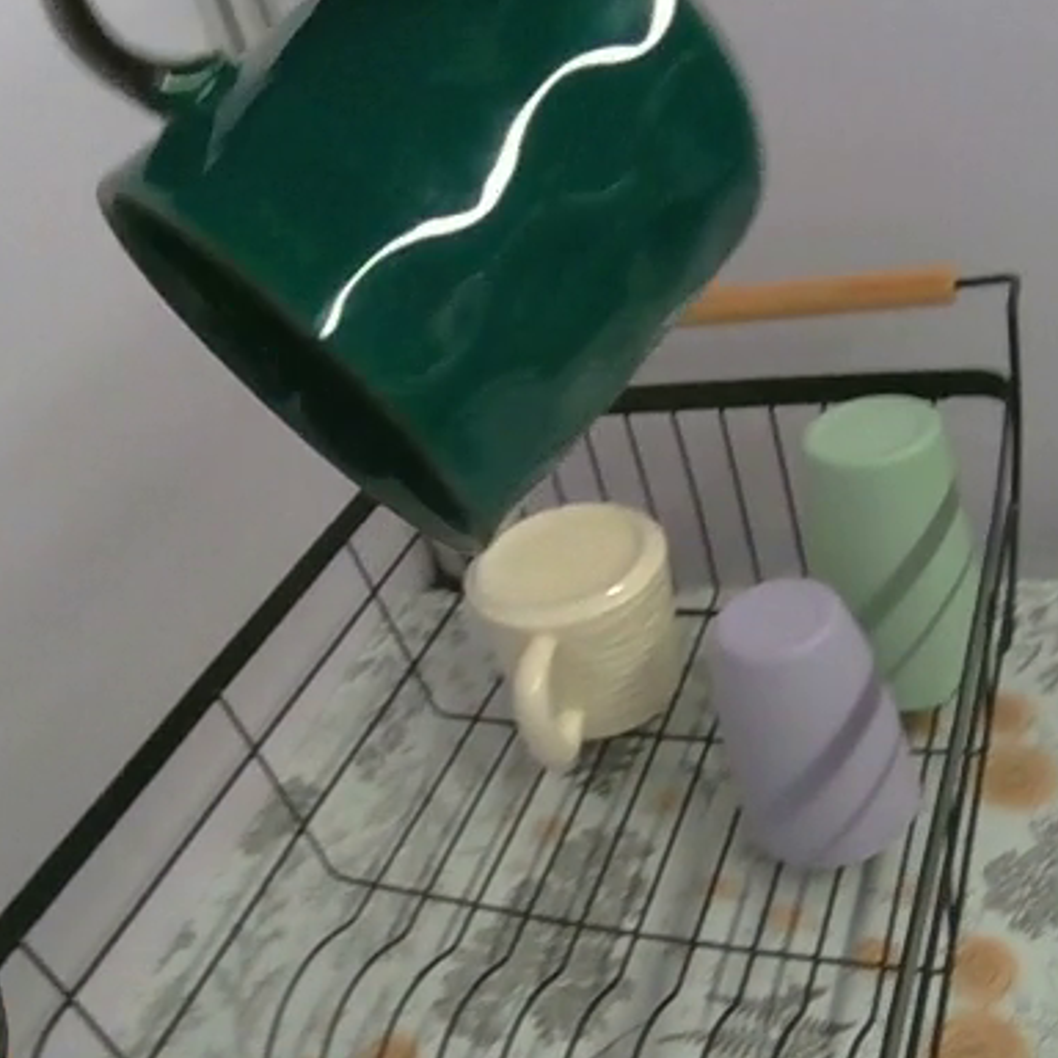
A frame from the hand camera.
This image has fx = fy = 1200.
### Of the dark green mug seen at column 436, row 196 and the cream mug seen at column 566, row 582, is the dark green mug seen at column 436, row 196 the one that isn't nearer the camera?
no

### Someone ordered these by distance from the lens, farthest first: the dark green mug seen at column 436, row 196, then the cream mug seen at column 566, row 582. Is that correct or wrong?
wrong

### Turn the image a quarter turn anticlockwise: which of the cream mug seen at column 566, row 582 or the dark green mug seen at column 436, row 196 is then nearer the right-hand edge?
the cream mug

